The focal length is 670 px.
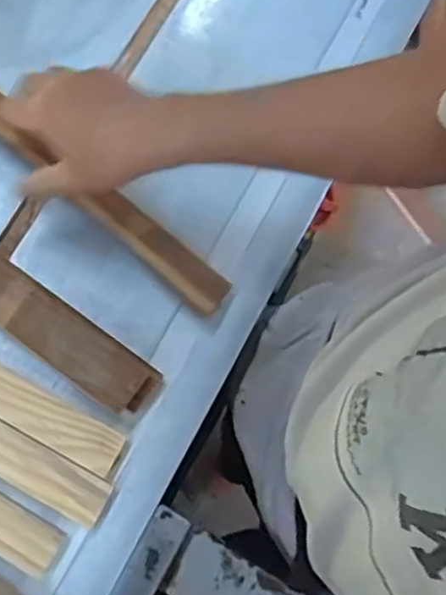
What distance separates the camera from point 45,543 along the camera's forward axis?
0.49 meters

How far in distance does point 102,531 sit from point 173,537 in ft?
0.18

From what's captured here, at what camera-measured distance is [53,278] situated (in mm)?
553

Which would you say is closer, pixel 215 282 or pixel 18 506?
pixel 18 506

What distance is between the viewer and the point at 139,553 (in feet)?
1.70

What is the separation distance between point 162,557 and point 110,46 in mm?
493

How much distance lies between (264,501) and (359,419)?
28.1cm

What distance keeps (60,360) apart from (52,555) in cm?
14.3

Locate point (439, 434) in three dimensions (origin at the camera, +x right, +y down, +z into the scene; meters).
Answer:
(0.090, 0.058, 0.298)

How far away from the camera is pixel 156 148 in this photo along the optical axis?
0.45 metres

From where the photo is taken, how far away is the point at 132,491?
525 mm

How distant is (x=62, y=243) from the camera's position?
56.4 centimetres

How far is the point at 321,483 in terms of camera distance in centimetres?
42.8

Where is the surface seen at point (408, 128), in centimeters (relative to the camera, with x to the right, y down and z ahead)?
(11.1, -10.4, 43.2)

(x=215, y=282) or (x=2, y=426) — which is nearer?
(x=2, y=426)

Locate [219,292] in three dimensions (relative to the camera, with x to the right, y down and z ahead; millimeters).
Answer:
(-5, -4, 543)

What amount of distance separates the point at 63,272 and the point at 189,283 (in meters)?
0.11

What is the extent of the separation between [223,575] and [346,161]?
0.35m

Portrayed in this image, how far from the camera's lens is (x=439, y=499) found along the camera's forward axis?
309 millimetres

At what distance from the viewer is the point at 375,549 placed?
0.38 m
